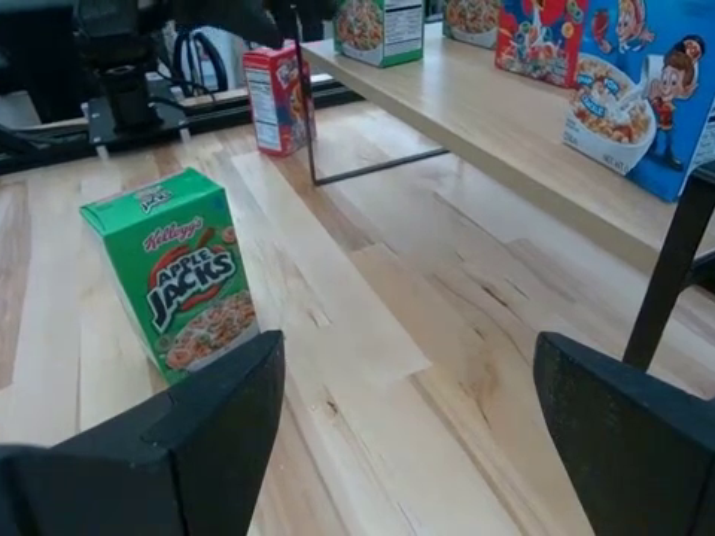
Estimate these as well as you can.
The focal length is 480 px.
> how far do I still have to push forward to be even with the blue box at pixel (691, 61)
9.1 cm
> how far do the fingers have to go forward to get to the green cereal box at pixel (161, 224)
16.1 cm
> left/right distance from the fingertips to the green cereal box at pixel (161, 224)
left 12.5 cm
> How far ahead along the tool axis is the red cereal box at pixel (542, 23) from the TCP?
25.5 cm
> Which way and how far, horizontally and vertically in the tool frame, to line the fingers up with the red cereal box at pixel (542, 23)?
right 10.3 cm; up 9.8 cm
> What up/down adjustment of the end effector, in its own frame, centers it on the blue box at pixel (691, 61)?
up 6.6 cm
